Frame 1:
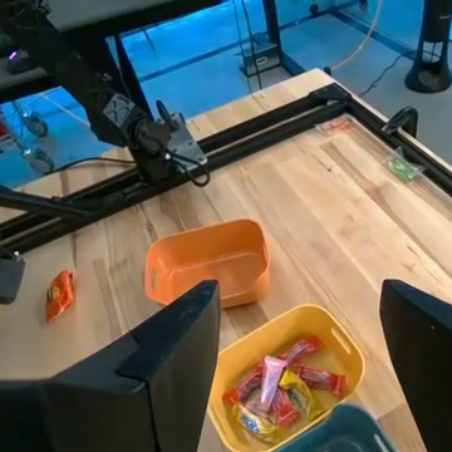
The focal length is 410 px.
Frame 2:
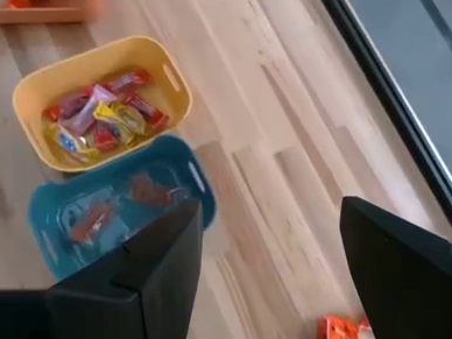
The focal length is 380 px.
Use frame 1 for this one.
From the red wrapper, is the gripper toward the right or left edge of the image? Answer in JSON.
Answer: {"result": "left"}
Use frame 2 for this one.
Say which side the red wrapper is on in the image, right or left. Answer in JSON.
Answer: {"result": "left"}
